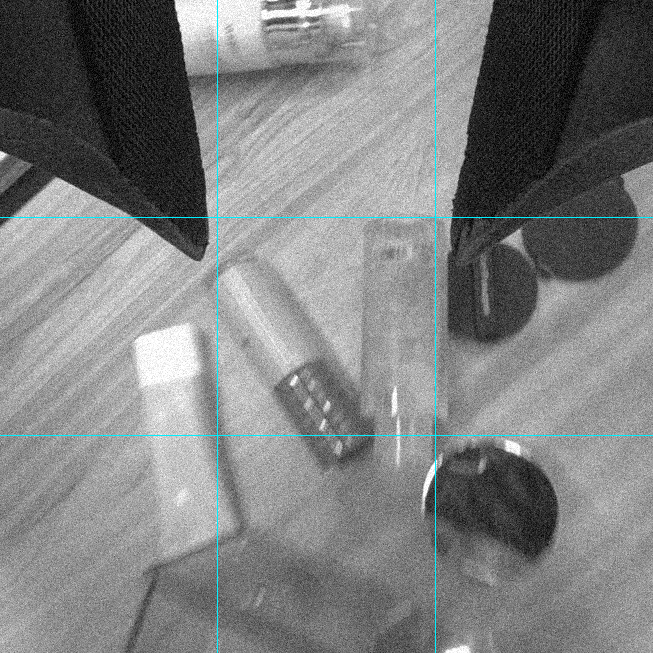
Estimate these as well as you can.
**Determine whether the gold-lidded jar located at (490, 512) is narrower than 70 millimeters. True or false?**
true

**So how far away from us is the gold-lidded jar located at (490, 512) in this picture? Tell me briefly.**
From the viewpoint of this photo, the gold-lidded jar located at (490, 512) is 238 millimeters away.

